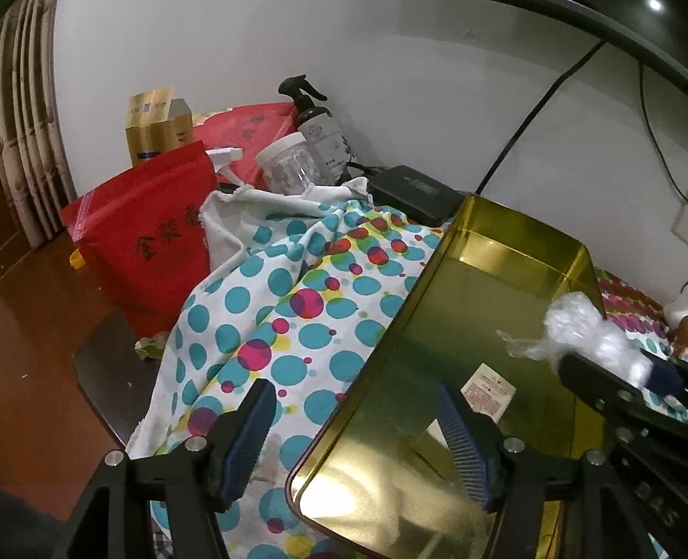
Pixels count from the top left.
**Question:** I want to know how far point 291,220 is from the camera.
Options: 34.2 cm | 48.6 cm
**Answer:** 34.2 cm

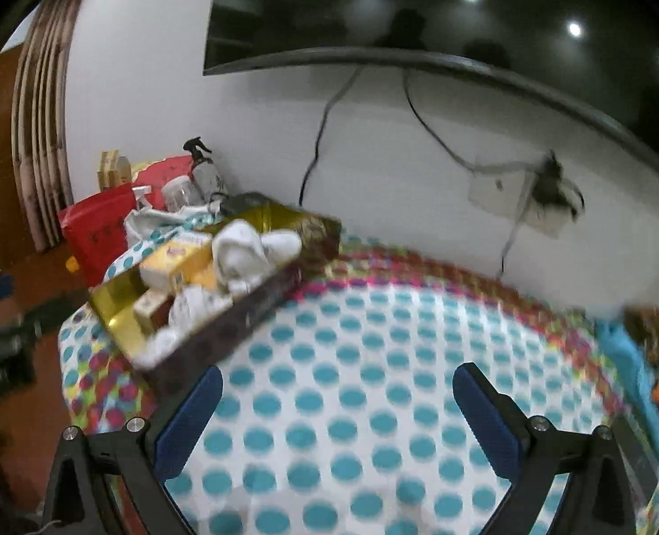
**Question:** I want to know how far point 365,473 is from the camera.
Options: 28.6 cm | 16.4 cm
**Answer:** 16.4 cm

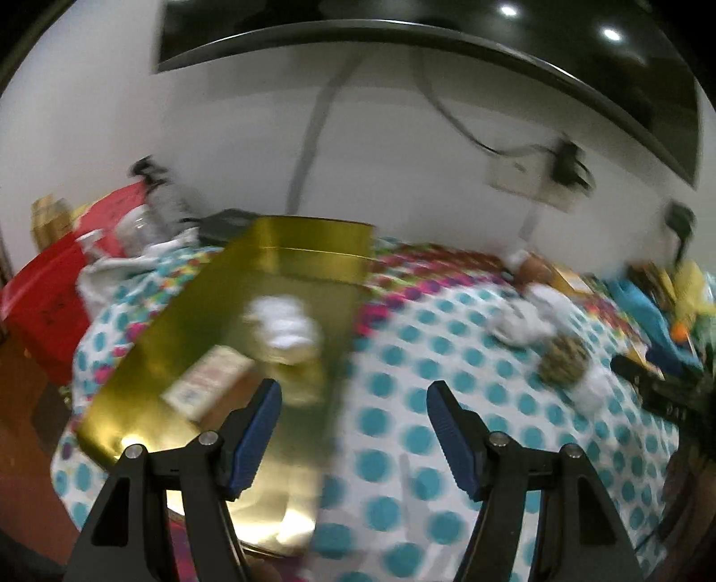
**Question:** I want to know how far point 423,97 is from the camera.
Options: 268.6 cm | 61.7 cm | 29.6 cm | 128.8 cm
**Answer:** 29.6 cm

